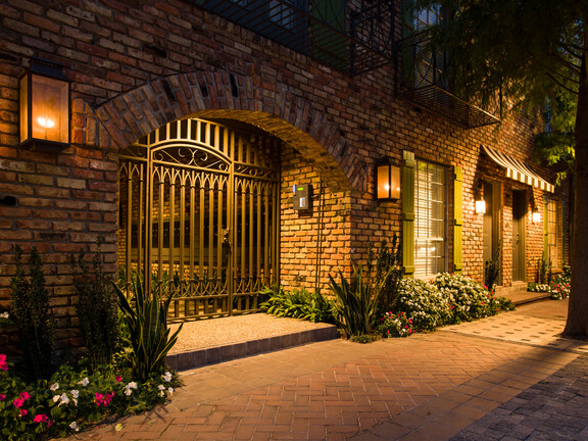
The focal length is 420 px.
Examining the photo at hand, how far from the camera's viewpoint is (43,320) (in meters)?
2.94

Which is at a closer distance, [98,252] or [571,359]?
[98,252]

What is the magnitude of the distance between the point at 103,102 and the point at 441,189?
20.1 ft

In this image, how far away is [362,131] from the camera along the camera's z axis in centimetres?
603

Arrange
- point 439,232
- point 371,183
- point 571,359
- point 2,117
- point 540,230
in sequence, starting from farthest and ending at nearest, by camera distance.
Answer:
point 540,230 → point 439,232 → point 371,183 → point 571,359 → point 2,117

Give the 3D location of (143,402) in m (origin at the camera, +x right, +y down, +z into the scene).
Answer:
(-1.06, 1.28, 2.96)

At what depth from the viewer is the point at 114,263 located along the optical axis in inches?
141

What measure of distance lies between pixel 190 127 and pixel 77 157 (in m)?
2.06

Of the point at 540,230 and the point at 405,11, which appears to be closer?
the point at 405,11

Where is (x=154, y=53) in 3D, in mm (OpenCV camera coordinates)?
(-1292, -1547, 3899)

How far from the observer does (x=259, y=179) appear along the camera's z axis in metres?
6.18

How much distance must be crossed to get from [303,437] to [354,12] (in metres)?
5.55

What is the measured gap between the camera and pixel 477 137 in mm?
8631

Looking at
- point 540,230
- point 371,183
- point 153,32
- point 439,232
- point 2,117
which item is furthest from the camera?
point 540,230

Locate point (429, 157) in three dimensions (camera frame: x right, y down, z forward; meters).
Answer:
(2.30, -1.07, 7.27)

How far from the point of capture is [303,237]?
20.4ft

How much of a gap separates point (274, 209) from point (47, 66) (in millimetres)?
3746

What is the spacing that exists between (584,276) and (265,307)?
13.8 feet

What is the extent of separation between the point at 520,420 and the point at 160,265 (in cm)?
387

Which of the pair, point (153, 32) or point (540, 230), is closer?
point (153, 32)

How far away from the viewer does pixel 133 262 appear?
17.7 feet

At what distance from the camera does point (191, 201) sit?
5380 millimetres

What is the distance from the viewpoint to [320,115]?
17.6 feet
